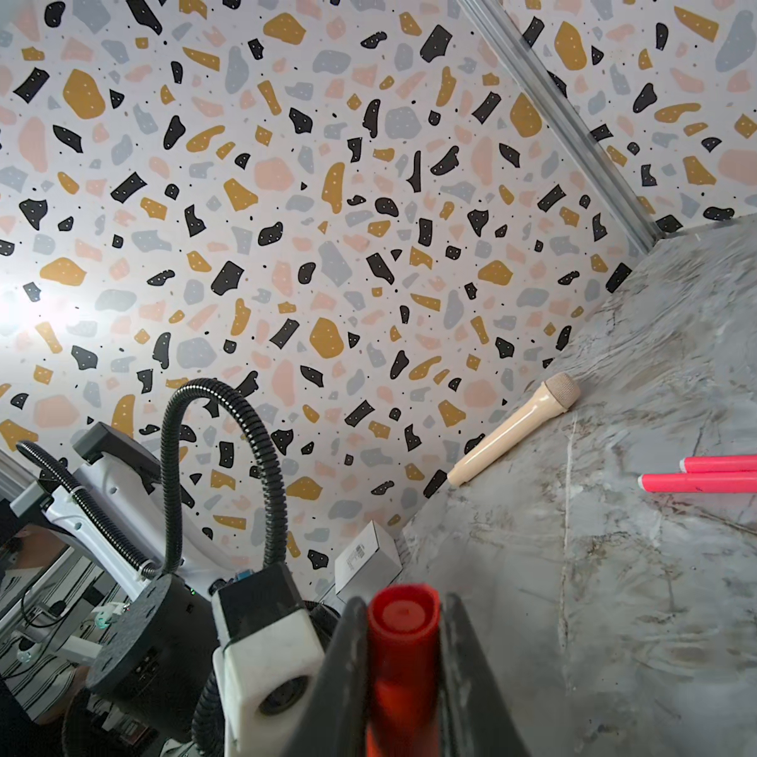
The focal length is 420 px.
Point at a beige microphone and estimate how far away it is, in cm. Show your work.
Location: (557, 392)
Opposite edges: (456, 486), (573, 380)
Apparent span = sqrt((573 - 456)**2 + (486 - 380)**2) = 158 px
Actual span ~ 22.8 cm
Depth = focal length * actual span / apparent span = 420 * 22.8 / 158 = 60.6 cm
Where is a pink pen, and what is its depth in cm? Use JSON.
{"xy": [730, 482], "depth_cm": 33.6}
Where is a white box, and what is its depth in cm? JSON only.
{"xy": [368, 563], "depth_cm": 62.1}
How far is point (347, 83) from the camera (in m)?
0.690
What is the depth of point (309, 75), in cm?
68.1
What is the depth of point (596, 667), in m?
0.328
